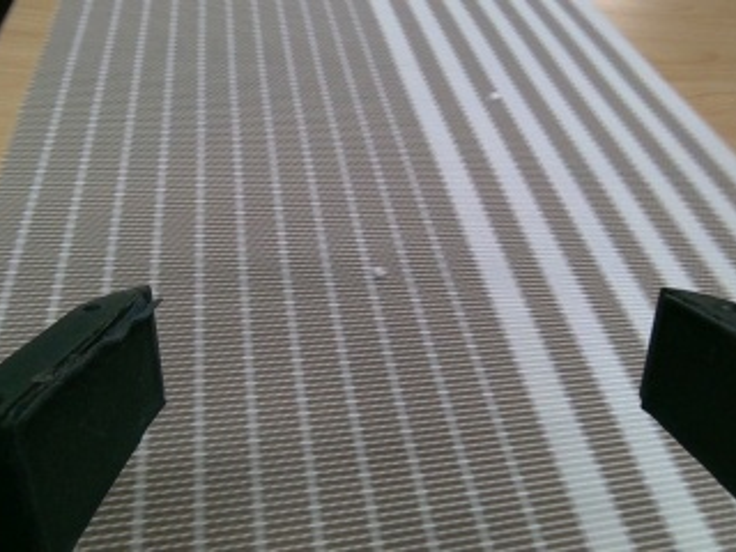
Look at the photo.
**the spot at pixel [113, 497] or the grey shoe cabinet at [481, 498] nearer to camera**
Not in this picture

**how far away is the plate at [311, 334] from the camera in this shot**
Not in frame

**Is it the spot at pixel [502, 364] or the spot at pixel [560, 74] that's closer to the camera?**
The spot at pixel [502, 364]

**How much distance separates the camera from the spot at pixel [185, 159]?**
~17.4 cm

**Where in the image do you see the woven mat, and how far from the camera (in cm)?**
[330, 231], 16.5 cm

